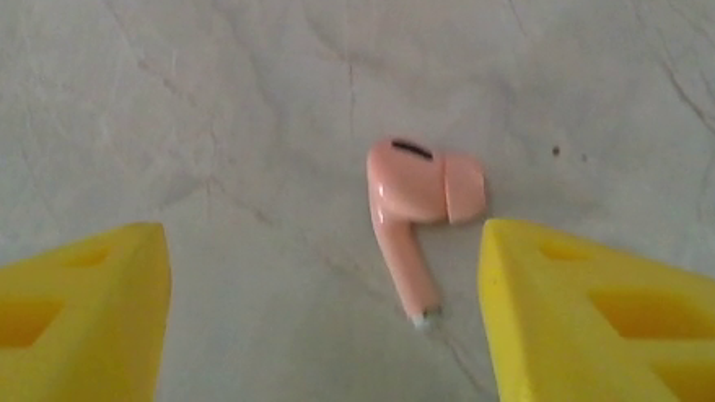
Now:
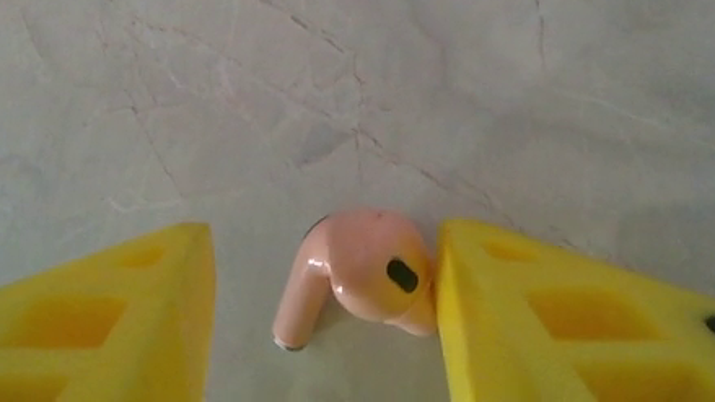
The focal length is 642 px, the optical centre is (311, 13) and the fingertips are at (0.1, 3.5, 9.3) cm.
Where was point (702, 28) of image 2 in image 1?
[462, 108]
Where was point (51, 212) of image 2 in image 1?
out of view
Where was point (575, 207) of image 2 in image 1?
[366, 243]
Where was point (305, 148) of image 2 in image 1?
[166, 193]
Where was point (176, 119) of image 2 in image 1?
[61, 165]
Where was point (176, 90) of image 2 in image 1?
[62, 139]
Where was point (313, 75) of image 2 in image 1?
[178, 131]
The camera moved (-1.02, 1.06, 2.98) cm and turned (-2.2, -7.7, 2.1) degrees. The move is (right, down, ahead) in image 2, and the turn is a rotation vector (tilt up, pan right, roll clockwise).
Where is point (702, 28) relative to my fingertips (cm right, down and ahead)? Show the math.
Match in image 1: (462, 108)
Lens distortion: small
With the camera's turn undone = (462, 108) rotated by (2.2, 7.7, -2.1) degrees = (559, 79)
Shift in x = 559 - 702 = -143 px
Pixels from centre = 559 - 311 = 248 px
Depth = (focal length * move right - pixels from centre * move ahead) / shift = (642 * (-1.02) - 248 * 2.98) / (-143) = (-654.84 - 739.04) / (-143) = -1393.88 / (-143) = 9.7 cm
Right of the camera = (x - centre x) * depth / focal length = (702 - 311) * 9.7 / 642 = 5.9 cm
Down from the camera = (y - centre y) * depth / focal length = (28 - 13) * 9.7 / 642 = 0.2 cm
Offset = (right, down, depth) - fingertips = (5.9, 0.2, 9.7) - (0.1, 3.5, 9.3) = (5.8, -3.3, 0.4) cm
Is that point where the fingertips would close? no
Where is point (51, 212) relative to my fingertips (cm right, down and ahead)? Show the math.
Match in image 1: out of view, so can't triangulate
Depth ~ 14.0 cm
Right of the camera = (x - centre x) * depth / focal length = (51 - 311) * 14.0 / 642 = -5.7 cm
Down from the camera = (y - centre y) * depth / focal length = (212 - 13) * 14.0 / 642 = 4.3 cm
Offset = (right, down, depth) - fingertips = (-5.7, 4.3, 14.0) - (0.1, 3.5, 9.3) = (-5.8, 0.8, 4.7) cm
Is that point where the fingertips would close? no
